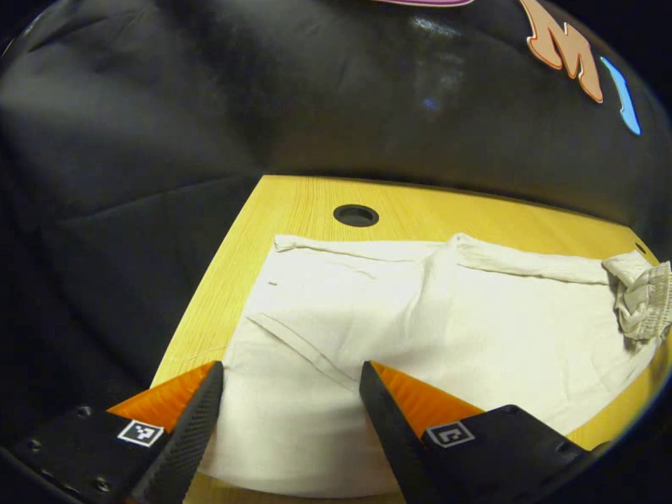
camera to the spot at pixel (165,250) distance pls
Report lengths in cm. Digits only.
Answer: 39.3
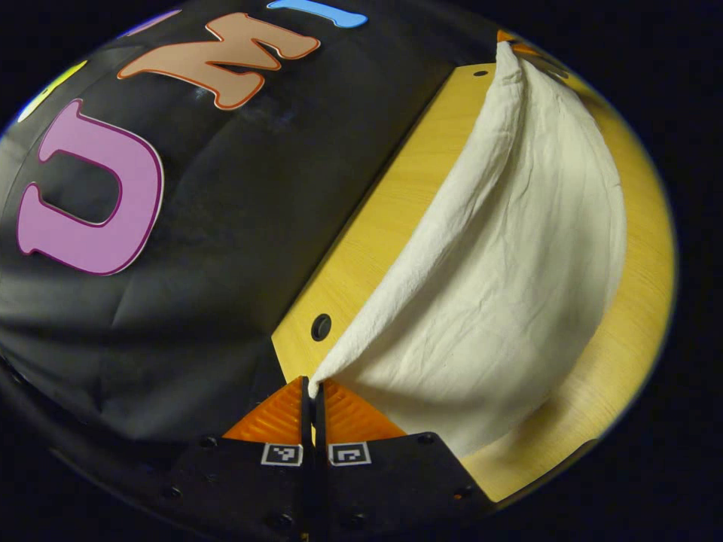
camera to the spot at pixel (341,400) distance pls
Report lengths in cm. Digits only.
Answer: 10.0
